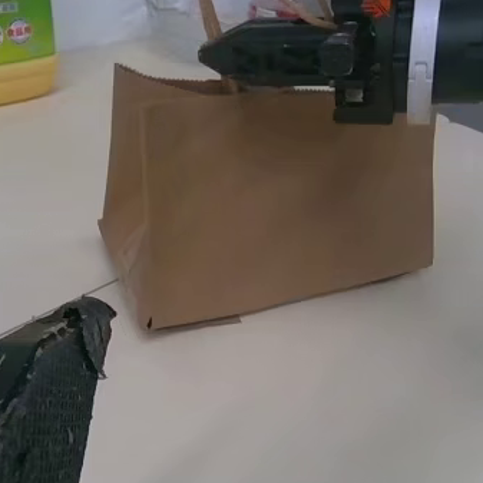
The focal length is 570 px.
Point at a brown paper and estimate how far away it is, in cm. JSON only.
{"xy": [250, 204], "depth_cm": 30.2}
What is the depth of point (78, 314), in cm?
9.3
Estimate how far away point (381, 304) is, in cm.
35.9
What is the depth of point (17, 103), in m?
0.552
